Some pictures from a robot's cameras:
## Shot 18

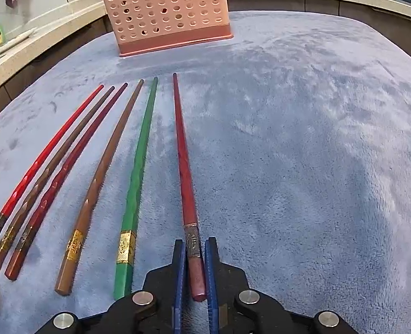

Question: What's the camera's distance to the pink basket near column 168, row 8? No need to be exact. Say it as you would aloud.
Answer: thirty-two centimetres

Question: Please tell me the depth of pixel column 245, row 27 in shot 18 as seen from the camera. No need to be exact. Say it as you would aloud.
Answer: thirty-nine centimetres

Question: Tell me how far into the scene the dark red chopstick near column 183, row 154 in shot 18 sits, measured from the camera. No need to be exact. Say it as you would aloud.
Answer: seventeen centimetres

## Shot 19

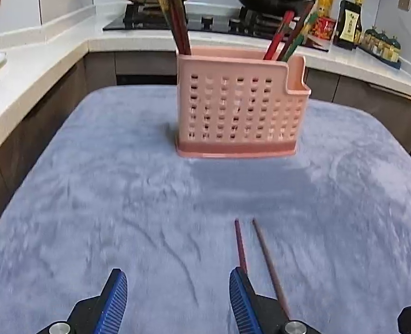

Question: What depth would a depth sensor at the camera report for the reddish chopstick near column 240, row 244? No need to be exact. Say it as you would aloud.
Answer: twenty-nine centimetres

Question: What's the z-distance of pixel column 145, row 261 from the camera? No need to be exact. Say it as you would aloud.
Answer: twenty-six centimetres

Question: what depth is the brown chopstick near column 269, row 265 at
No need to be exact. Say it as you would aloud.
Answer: twenty-seven centimetres

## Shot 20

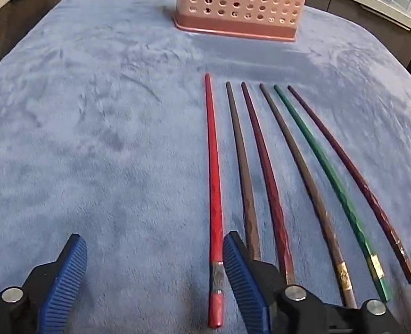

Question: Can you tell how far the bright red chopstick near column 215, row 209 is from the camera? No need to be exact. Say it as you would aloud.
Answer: nineteen centimetres

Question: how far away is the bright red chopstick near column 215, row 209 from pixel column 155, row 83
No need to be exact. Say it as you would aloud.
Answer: fifteen centimetres

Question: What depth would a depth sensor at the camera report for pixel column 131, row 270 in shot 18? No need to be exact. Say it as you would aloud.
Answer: twelve centimetres

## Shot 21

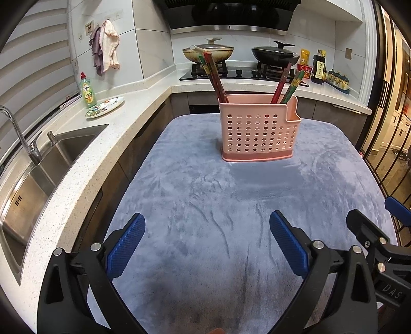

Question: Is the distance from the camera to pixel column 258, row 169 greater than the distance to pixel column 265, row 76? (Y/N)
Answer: N

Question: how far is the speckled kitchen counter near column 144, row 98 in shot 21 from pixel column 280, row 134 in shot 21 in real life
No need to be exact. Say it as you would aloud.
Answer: fifty-seven centimetres

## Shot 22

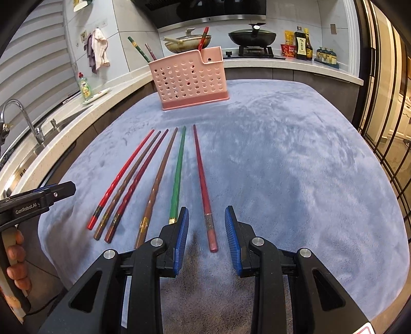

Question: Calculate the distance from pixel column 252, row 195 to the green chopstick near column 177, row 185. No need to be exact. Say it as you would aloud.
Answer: nine centimetres

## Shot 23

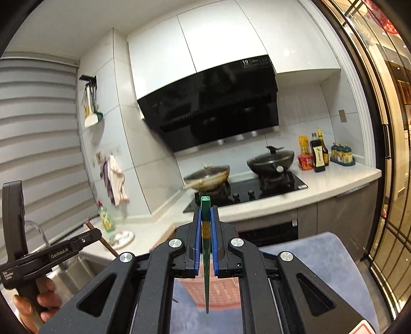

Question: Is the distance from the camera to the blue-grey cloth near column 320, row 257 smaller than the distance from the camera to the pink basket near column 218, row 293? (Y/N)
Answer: N

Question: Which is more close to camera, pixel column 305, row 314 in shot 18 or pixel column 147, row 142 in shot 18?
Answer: pixel column 305, row 314 in shot 18

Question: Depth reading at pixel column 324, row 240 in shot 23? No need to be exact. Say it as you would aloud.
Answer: forty-one centimetres

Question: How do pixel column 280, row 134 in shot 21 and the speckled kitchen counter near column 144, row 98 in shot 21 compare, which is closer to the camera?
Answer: pixel column 280, row 134 in shot 21

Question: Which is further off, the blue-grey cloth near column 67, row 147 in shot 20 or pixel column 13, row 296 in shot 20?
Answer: the blue-grey cloth near column 67, row 147 in shot 20

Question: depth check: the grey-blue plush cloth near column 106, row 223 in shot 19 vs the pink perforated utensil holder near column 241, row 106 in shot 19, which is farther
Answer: the pink perforated utensil holder

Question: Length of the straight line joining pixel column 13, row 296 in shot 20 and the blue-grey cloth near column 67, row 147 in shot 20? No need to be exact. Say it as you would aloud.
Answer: sixteen centimetres

